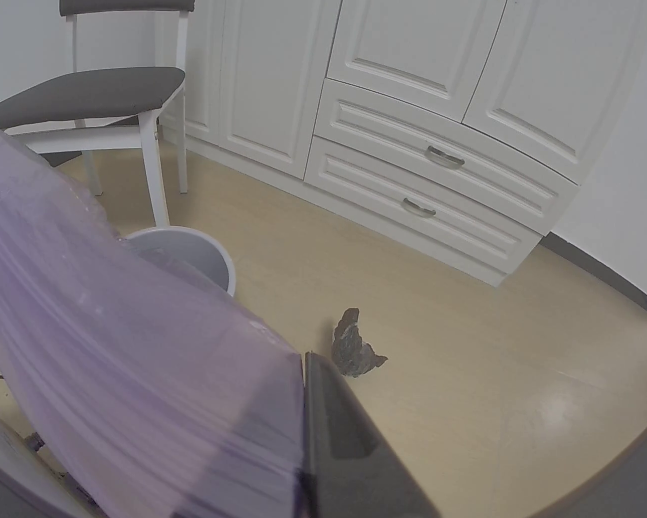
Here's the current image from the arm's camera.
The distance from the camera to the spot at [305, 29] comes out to 0.56 m.
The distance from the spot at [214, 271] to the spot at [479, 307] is 0.80 m.
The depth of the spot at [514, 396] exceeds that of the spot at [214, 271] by 0.16 m.
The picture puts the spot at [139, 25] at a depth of 0.63 m.
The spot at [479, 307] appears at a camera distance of 0.79 m.
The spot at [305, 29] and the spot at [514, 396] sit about 1.17 m from each other.
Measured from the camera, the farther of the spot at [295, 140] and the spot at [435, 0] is the spot at [295, 140].
